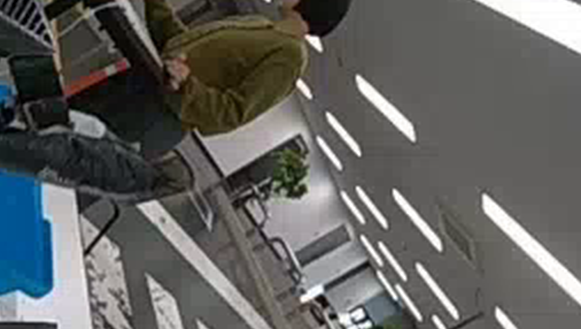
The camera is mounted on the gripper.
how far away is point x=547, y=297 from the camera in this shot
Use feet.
roughly 16 ft
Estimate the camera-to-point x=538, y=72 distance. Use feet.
roughly 11 ft
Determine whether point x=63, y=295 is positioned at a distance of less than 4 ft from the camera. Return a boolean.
true
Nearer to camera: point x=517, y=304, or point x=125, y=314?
point x=125, y=314
